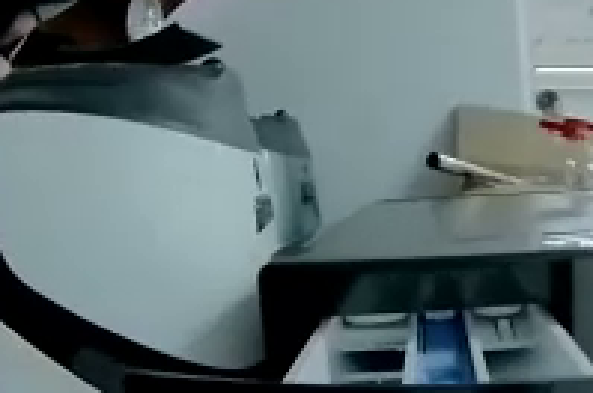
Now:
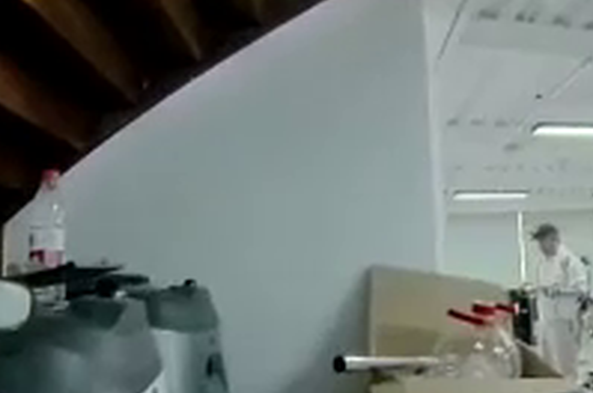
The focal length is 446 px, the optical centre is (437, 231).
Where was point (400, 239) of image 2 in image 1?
[486, 81]
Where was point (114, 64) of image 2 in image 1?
out of view
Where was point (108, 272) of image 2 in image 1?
[209, 43]
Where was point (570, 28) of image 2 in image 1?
out of view
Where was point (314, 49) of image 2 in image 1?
out of view
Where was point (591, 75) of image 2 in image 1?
out of view
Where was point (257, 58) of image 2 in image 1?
out of view
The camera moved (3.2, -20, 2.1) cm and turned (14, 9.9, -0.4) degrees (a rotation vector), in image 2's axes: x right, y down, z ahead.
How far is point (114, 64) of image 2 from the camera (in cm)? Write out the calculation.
In image 1: out of view, so can't triangulate
Depth by eye ≈ 121.5 cm
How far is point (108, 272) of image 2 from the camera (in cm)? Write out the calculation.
In image 1: (209, 43)
Lens distortion: too large to triangulate
Depth by eye ≈ 56.8 cm
